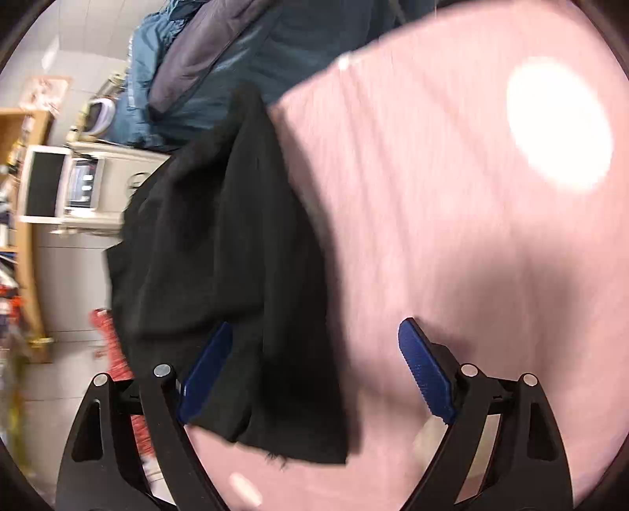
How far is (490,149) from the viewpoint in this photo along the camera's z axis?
0.325 feet

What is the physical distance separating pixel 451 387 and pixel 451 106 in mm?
153

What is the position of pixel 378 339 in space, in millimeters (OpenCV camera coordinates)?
(41, 50, 139)

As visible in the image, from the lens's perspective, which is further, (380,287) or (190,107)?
(190,107)

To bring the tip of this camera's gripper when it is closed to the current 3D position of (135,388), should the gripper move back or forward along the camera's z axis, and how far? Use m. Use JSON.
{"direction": "back", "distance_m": 0.071}

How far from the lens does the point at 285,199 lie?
0.488 feet

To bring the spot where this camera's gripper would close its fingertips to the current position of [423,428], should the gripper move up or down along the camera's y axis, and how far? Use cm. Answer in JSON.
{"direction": "down", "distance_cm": 7.3}

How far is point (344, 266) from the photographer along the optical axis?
0.15 metres

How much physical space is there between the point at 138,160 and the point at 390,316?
118.9 cm

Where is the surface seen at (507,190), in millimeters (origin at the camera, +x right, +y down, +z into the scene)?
(107, -37, 95)

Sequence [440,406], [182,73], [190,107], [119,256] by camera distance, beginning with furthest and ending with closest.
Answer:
[190,107] → [182,73] → [119,256] → [440,406]

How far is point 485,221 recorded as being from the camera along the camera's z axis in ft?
0.34

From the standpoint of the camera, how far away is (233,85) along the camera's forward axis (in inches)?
26.76

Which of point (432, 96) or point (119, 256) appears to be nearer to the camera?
point (432, 96)

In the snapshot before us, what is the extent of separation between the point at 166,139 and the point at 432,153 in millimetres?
1376

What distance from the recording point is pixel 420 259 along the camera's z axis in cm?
12.7

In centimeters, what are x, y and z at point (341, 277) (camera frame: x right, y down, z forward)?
(1.9, 1.2, 15.6)

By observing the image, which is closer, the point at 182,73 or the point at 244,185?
the point at 244,185

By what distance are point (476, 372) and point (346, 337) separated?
96mm

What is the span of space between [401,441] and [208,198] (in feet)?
0.80

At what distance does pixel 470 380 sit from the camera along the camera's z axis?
6.0 centimetres

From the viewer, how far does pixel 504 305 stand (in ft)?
0.32

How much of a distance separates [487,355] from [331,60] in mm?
766

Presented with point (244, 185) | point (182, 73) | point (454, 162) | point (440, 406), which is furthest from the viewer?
point (182, 73)

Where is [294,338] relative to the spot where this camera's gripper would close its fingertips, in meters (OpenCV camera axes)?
(-0.012, 0.011, 0.009)

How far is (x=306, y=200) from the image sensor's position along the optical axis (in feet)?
0.57

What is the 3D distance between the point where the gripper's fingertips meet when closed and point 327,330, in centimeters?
3.3
